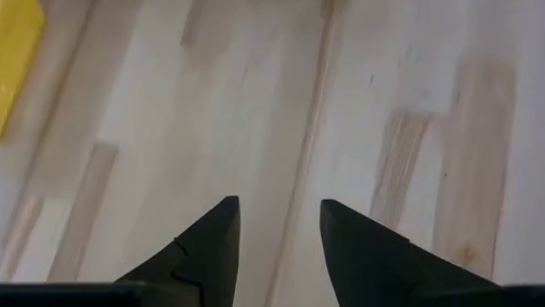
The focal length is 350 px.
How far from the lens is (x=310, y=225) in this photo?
9.80 inches

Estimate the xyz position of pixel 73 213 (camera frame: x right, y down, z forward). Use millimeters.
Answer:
(-153, 46, 256)

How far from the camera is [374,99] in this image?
0.268 m

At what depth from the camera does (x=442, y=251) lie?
0.795ft

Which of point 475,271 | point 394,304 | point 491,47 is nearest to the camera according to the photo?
point 394,304

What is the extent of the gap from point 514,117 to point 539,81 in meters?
0.035

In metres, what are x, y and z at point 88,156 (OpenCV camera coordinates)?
(-0.147, 0.002, 0.266)

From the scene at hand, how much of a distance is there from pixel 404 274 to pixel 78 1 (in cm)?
34.8

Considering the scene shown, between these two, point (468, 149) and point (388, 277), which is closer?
point (388, 277)

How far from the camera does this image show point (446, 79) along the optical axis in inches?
10.62

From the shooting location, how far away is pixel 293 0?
0.291 m

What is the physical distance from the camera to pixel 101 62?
28.5cm

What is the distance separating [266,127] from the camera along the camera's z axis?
0.267m

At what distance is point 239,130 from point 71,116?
14.1cm

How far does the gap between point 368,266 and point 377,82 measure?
221mm

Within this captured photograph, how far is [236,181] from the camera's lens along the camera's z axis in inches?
10.15

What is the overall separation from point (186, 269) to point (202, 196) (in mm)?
198

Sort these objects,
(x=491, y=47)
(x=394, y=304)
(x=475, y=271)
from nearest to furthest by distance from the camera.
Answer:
(x=394, y=304), (x=475, y=271), (x=491, y=47)

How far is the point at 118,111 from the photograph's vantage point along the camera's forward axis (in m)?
0.274

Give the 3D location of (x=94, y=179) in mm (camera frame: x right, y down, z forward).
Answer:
(-139, 21, 262)

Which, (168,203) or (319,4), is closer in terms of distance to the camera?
(168,203)

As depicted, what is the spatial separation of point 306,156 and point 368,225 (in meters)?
0.175

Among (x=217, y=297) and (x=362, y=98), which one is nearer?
(x=217, y=297)
